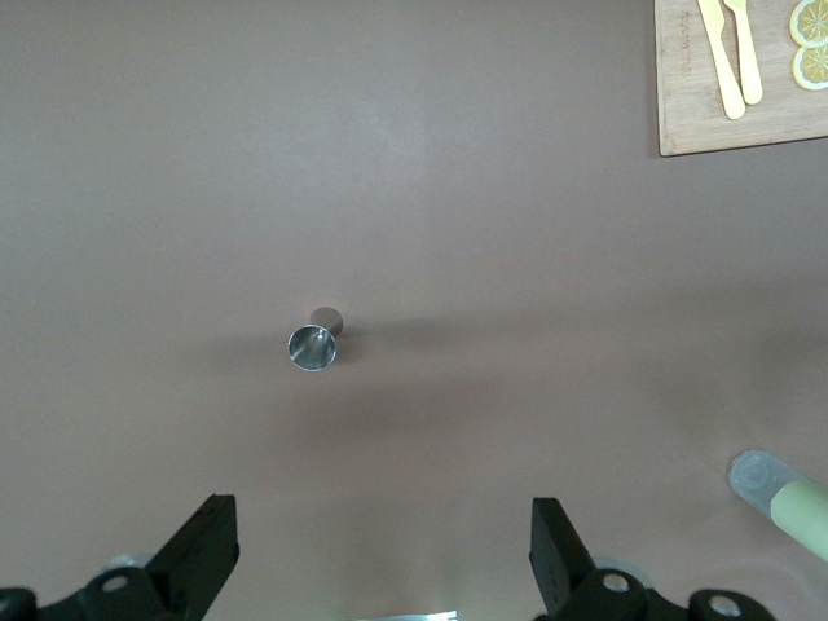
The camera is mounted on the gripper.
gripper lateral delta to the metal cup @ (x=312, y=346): Left by 3.9in
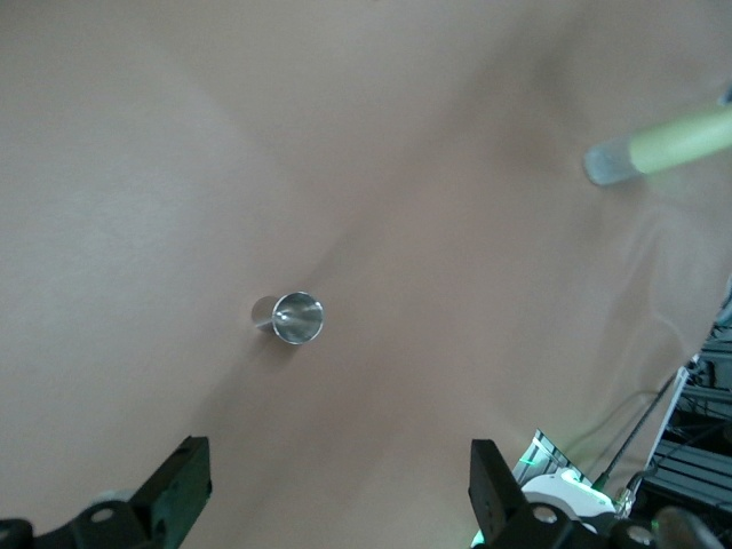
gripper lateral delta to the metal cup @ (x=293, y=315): Left by 2.8in
